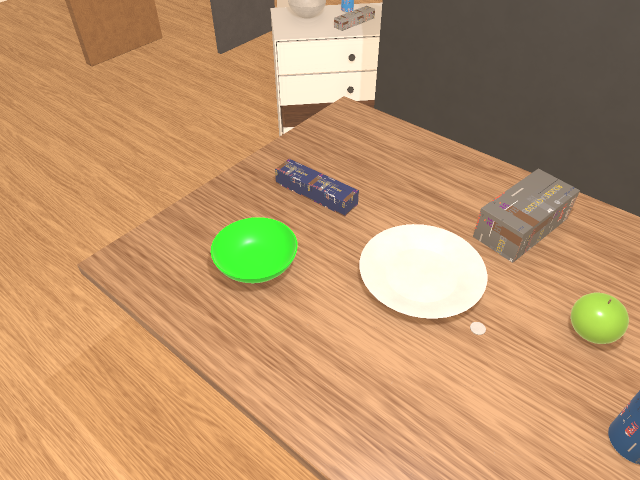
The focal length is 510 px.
[request] What depth does the camera see the plate near (423, 271) at in m? Tell me briefly.
[reply] Depth: 0.935 m.
[request] I need to know: is the box near (317, 187) over 0.44 m from the camera? Yes or no?
[reply] yes
[request] Check which of the bowl near (254, 249) and the point at (383, 423) is farther from the camera. Tell me briefly.
[reply] the bowl near (254, 249)
[request] How far is the point at (67, 87) from me, looking through this camera in m? Tell me briefly.
[reply] Its depth is about 3.133 m.
[request] depth check: the point at (183, 38) beyond the point at (465, 415)? Yes or no?
[reply] yes
